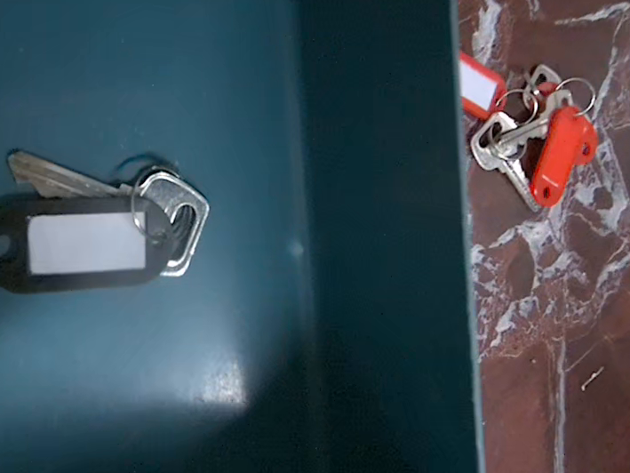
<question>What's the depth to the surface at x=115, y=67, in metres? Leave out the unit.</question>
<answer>0.147</answer>
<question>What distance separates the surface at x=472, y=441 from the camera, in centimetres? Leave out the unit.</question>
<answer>14.3</answer>
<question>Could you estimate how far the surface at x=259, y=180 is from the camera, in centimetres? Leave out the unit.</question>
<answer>17.1</answer>
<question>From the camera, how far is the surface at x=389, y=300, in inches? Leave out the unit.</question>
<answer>6.2</answer>
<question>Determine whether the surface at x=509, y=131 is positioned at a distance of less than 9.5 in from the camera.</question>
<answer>No.</answer>
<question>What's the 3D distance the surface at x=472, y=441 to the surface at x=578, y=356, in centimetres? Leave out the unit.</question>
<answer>23.9</answer>
